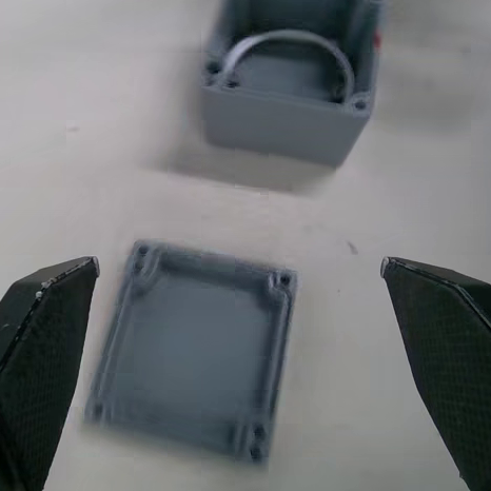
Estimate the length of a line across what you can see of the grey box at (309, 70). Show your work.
Physical span ≈ 7.2 cm
Opposite edges: (207, 59), (375, 77)
Span in the image = √((375 - 207)² + (77 - 59)²) = 169 px
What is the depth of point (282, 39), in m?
0.21
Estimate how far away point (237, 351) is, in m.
0.17
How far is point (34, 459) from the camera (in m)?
0.07
